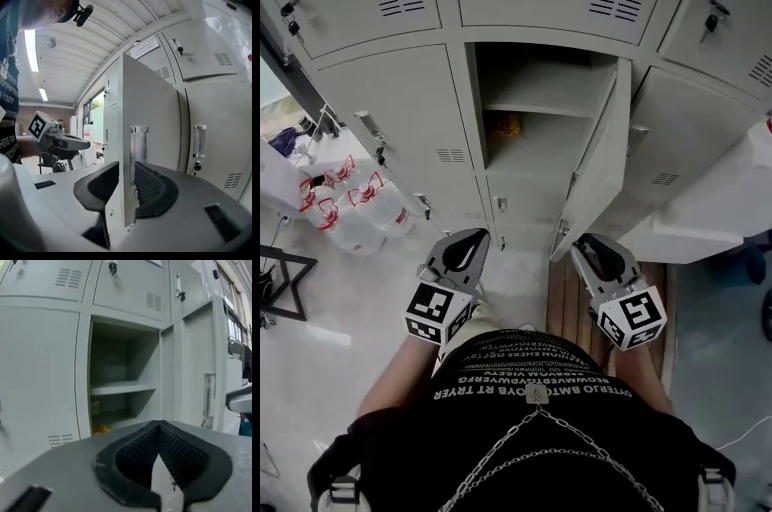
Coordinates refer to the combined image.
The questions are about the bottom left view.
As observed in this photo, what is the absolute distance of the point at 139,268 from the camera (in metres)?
0.298

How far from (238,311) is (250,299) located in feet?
6.867

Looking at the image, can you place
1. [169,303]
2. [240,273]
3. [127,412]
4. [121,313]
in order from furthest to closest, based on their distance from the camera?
[240,273] → [127,412] → [169,303] → [121,313]

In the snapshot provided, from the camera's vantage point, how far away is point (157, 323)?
1.195ft

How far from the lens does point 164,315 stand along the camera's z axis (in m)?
0.368

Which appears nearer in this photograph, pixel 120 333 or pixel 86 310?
pixel 86 310

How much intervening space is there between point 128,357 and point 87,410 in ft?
1.400

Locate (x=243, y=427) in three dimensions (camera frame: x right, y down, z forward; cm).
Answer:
(124.2, 53.5, 84.6)

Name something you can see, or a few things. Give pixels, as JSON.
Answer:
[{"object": "door", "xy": [203, 369]}]

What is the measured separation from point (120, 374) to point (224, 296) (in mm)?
3524

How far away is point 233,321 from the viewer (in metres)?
2.040

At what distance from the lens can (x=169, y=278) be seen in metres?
0.349

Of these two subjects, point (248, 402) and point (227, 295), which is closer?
point (248, 402)

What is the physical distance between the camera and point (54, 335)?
0.266 metres

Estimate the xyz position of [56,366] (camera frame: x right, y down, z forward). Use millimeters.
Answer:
(-179, -44, 281)

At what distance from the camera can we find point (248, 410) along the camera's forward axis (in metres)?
0.120

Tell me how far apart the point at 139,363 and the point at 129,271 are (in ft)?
1.350

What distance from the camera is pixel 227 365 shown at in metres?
0.493
